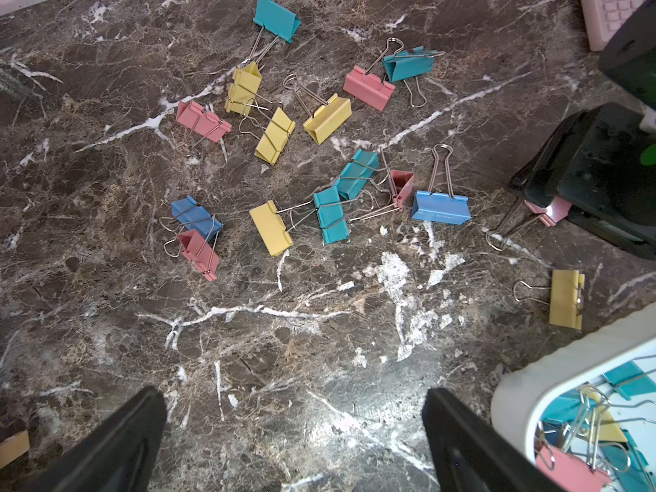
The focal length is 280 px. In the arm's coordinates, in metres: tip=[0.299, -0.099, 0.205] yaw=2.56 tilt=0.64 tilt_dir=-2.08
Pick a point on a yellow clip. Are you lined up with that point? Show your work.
Yellow clip: pixel (270, 226)
Spot straight below the gripper: (304, 330)
Error right in the image ≈ -0.033 m
Error up in the image ≈ 0.099 m
Image right, in the arm's axes = (cos(yaw), sin(yaw)) = (cos(2.56), sin(2.56)) = (-0.836, 0.549)
Image up, in the arm's axes = (-sin(yaw), cos(yaw)) = (-0.549, -0.836)
Move = error right · image right + error up · image up = -0.033 · (-0.836, 0.549) + 0.099 · (-0.549, -0.836) = (-0.027, -0.101) m
Goal = tip + move = (0.299, -0.099) + (-0.027, -0.101) = (0.272, -0.200) m
Length of the move = √((-0.027)² + (-0.101)²) = 0.105 m
Lined up (within 0.02 m)? 0.105 ≥ 0.02, so no
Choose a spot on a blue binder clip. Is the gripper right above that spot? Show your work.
Blue binder clip: pixel (437, 207)
Spot straight below the gripper: (304, 330)
Error right in the image ≈ 0.135 m
Error up in the image ≈ 0.114 m
Image right, in the arm's axes = (cos(yaw), sin(yaw)) = (cos(2.56), sin(2.56)) = (-0.836, 0.549)
Image up, in the arm's axes = (-sin(yaw), cos(yaw)) = (-0.549, -0.836)
Move = error right · image right + error up · image up = 0.135 · (-0.836, 0.549) + 0.114 · (-0.549, -0.836) = (-0.175, -0.021) m
Goal = tip + move = (0.299, -0.099) + (-0.175, -0.021) = (0.124, -0.120) m
Length of the move = √((-0.175)² + (-0.021)²) = 0.176 m
Lined up (within 0.02 m)? 0.176 ≥ 0.02, so no
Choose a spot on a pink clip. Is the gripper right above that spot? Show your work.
Pink clip: pixel (363, 84)
Spot straight below the gripper: (304, 330)
Error right in the image ≈ 0.068 m
Error up in the image ≈ 0.242 m
Image right, in the arm's axes = (cos(yaw), sin(yaw)) = (cos(2.56), sin(2.56)) = (-0.836, 0.549)
Image up, in the arm's axes = (-sin(yaw), cos(yaw)) = (-0.549, -0.836)
Move = error right · image right + error up · image up = 0.068 · (-0.836, 0.549) + 0.242 · (-0.549, -0.836) = (-0.190, -0.165) m
Goal = tip + move = (0.299, -0.099) + (-0.190, -0.165) = (0.109, -0.264) m
Length of the move = √((-0.190)² + (-0.165)²) = 0.252 m
Lined up (within 0.02 m)? 0.252 ≥ 0.02, so no
